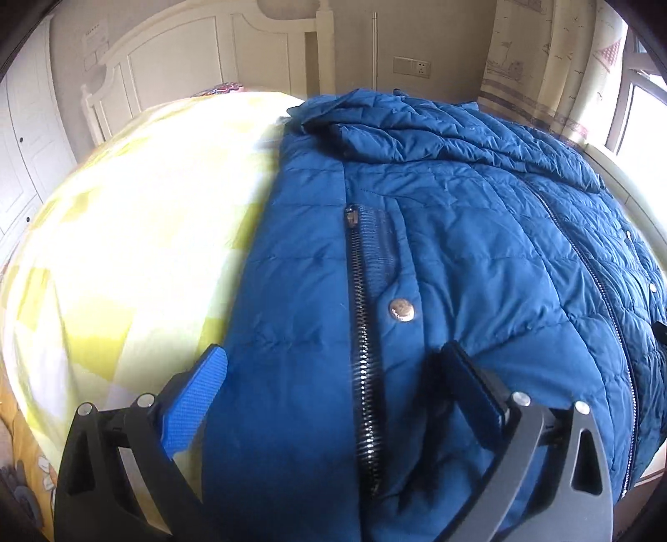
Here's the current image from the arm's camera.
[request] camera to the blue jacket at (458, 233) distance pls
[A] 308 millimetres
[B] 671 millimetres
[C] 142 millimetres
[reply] [C]
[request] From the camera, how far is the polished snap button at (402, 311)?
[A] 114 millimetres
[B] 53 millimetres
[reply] [A]
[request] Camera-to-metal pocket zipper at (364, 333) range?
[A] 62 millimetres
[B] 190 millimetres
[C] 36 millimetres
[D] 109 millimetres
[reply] [D]
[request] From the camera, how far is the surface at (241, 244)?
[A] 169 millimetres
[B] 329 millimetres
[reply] [A]
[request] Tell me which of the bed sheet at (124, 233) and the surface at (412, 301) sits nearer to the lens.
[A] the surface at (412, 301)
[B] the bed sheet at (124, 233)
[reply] [A]
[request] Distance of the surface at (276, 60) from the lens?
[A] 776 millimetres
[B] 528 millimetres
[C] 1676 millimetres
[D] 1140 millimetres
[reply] [A]
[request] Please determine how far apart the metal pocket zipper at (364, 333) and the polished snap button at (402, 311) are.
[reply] 21 millimetres
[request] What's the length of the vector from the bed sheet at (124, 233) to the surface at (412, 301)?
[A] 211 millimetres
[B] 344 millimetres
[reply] [A]
